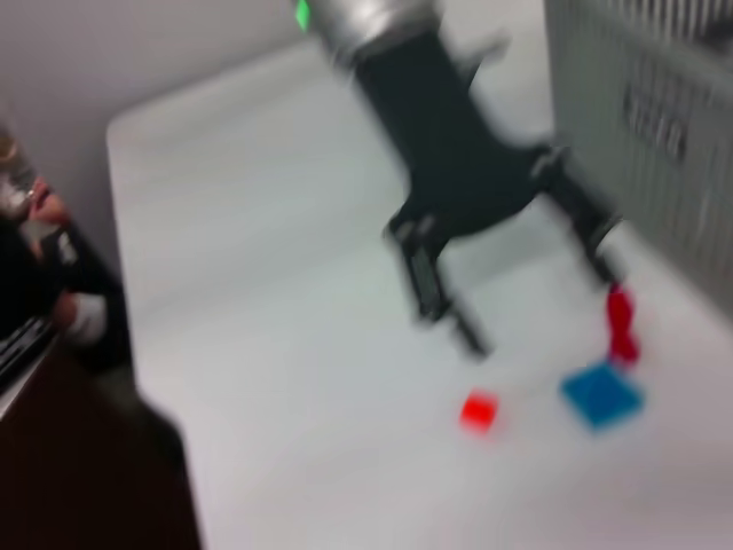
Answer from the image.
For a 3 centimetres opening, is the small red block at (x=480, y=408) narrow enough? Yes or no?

Yes.

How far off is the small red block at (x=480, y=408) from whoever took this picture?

That's 38.6 centimetres.

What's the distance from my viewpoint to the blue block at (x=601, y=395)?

Roughly 37.3 centimetres.

